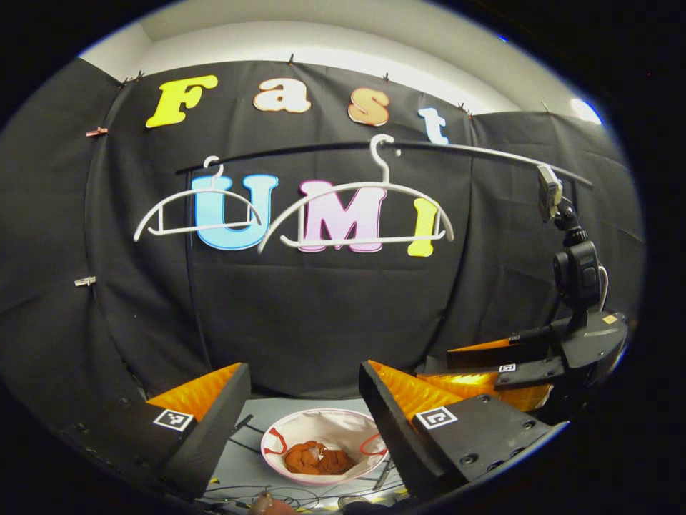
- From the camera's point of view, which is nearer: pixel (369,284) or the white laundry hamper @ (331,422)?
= white laundry hamper @ (331,422)
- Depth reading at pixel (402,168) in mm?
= 898
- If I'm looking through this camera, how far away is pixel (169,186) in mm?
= 646
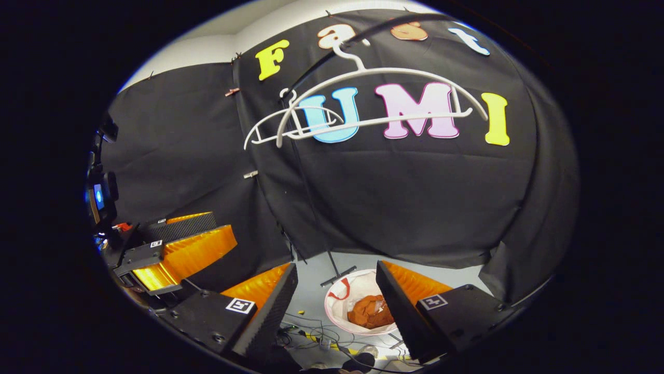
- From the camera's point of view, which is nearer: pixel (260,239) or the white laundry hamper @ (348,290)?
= white laundry hamper @ (348,290)
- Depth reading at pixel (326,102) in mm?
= 707
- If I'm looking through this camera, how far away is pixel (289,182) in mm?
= 1063
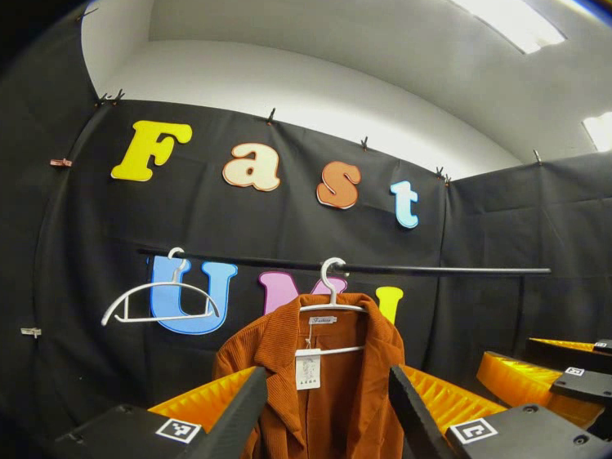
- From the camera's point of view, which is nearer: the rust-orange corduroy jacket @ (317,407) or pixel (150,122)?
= rust-orange corduroy jacket @ (317,407)
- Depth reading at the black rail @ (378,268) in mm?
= 424
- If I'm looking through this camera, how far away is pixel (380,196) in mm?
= 1196
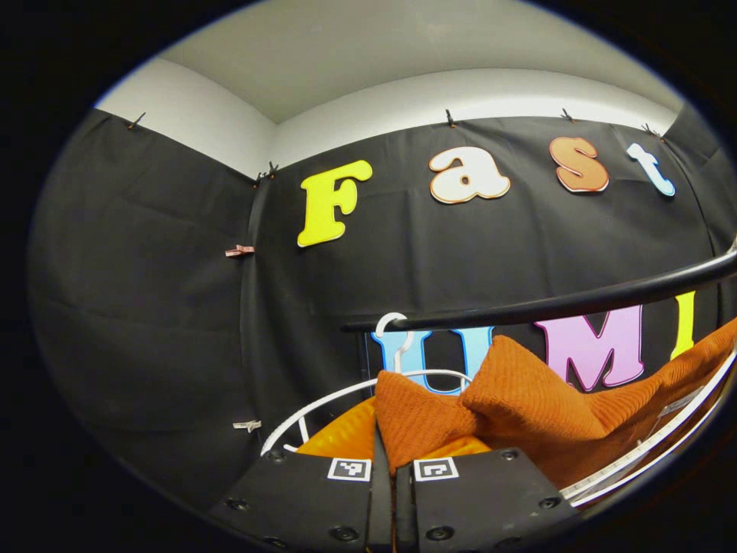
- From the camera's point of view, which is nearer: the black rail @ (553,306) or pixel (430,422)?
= pixel (430,422)
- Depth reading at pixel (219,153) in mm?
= 1138
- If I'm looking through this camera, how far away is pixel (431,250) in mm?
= 633
